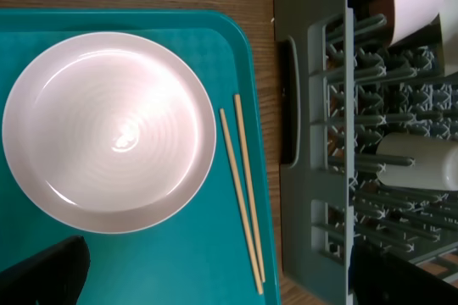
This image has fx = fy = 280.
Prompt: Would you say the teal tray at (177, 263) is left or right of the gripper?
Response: Left

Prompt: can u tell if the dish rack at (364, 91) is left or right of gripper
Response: Right

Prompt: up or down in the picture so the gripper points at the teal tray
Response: Down

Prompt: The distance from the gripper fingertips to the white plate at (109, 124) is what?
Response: 20.7 cm

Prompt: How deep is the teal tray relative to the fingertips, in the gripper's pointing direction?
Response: 15.0 cm

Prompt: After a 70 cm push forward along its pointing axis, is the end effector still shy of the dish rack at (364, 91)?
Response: No

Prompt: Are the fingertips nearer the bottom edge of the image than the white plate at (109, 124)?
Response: Yes

